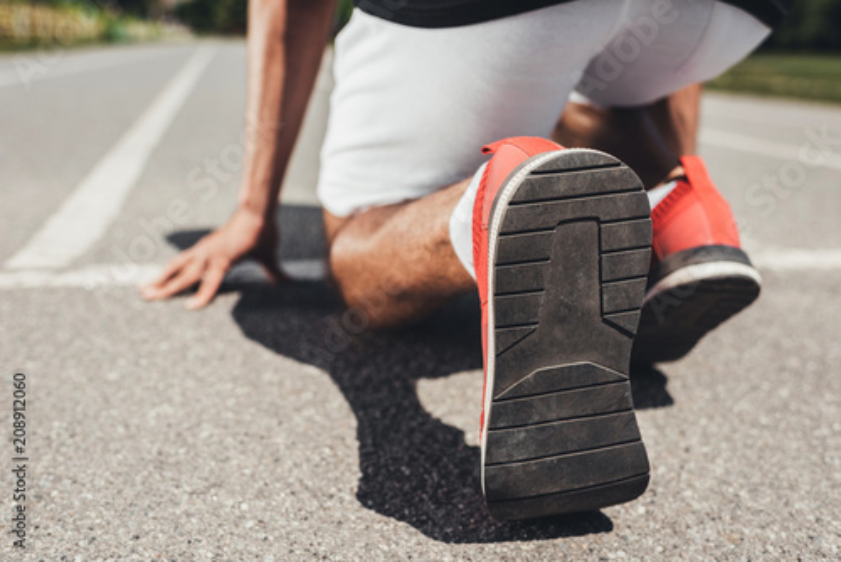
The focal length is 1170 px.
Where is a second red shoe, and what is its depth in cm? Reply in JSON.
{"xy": [692, 270], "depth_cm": 96.4}
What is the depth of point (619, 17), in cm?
98.5
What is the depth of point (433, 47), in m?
1.01
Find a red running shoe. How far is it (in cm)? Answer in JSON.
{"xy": [560, 327], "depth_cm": 86.5}
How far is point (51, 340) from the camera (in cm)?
120.7
